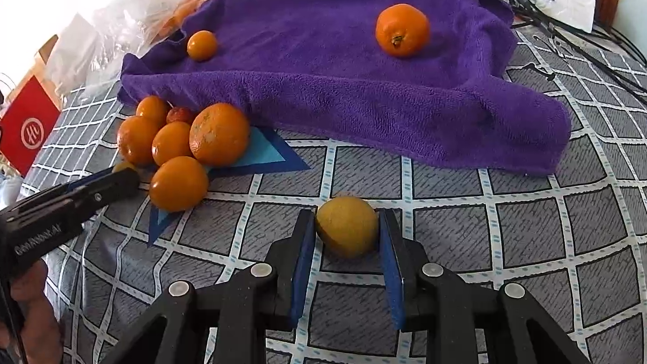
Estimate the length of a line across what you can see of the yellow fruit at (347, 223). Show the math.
Actual size: about 2.7 cm
Endpoints: (345, 195), (350, 258)
Apparent size = sqrt((350 - 345)^2 + (258 - 195)^2) = 63 px
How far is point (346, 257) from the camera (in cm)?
11.3
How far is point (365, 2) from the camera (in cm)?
27.7
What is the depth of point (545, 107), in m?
0.111
